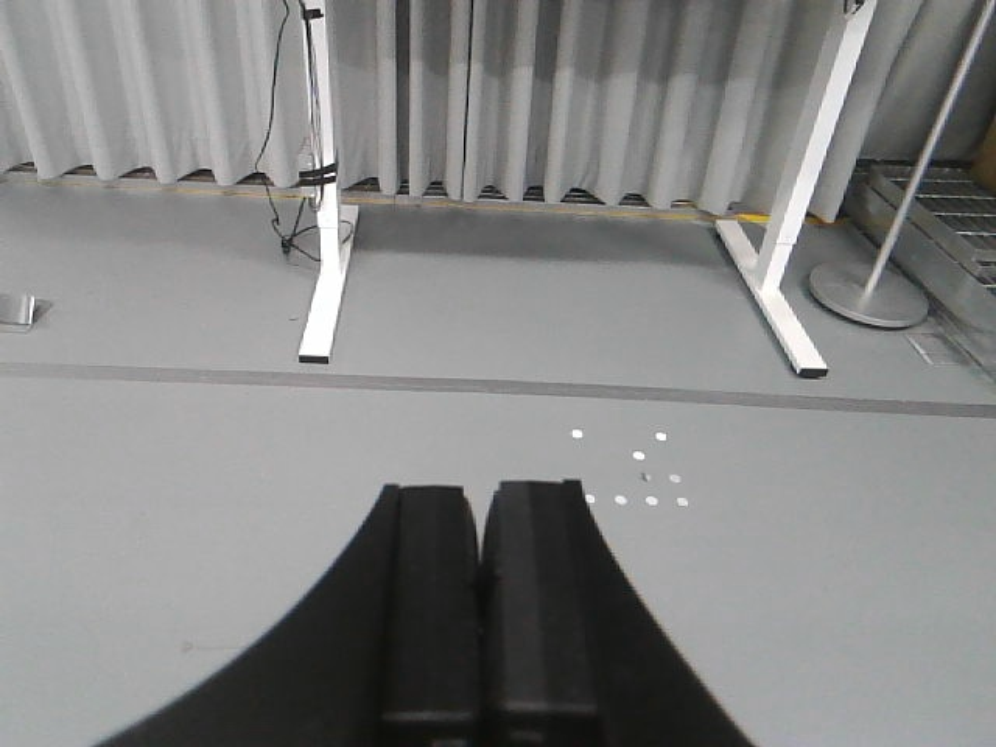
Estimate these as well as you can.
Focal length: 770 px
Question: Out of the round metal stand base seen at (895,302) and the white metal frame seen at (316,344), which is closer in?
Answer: The round metal stand base seen at (895,302) and the white metal frame seen at (316,344) differ in depth, and the closer of them is the white metal frame.

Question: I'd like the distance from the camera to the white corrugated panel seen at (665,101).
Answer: The camera sees the white corrugated panel seen at (665,101) at a depth of 2038mm.

